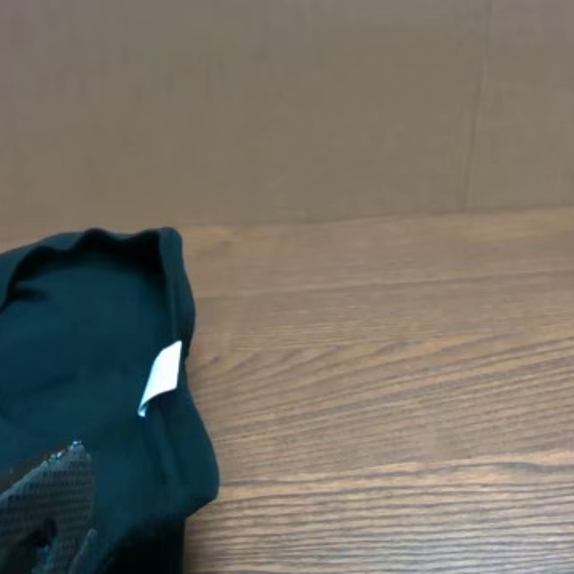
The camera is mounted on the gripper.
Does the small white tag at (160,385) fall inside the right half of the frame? no
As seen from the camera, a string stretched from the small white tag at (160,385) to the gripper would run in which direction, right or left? right
